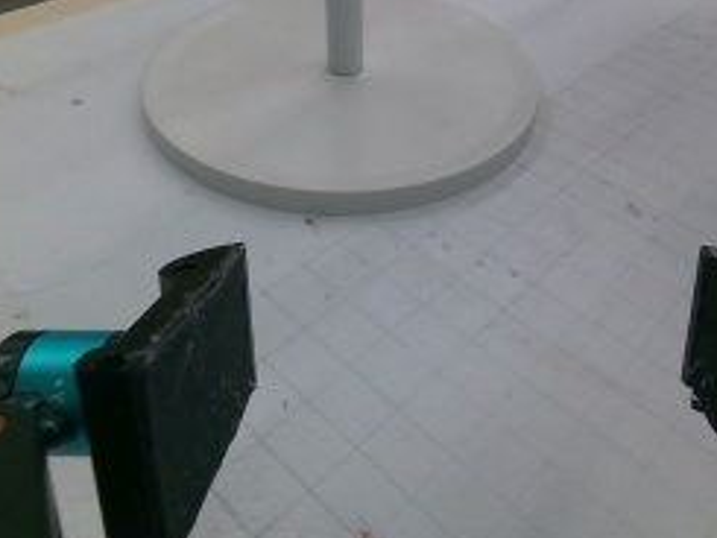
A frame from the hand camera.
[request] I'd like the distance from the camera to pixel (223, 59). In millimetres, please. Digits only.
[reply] 345
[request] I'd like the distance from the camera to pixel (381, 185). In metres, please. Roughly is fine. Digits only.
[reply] 0.27
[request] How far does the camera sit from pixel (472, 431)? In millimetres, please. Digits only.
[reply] 206
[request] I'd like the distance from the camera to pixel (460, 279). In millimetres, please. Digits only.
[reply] 250
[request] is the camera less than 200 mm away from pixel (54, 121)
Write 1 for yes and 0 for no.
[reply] 0
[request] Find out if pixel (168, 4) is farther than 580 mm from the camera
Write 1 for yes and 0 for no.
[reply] 0
